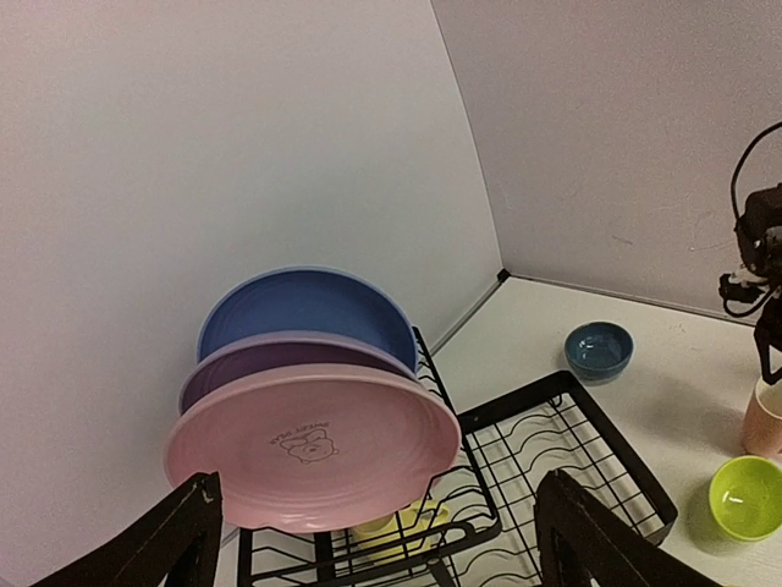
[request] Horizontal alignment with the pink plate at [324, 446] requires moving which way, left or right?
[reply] left
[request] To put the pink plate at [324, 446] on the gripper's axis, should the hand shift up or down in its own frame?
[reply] down
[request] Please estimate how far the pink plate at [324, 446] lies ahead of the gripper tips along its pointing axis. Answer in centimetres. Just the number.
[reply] 13.4
